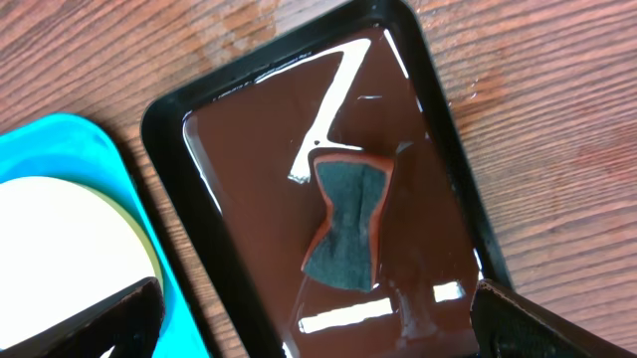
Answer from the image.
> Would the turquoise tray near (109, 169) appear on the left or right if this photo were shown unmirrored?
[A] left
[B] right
A
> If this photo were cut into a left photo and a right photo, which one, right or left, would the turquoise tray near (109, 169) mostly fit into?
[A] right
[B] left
B
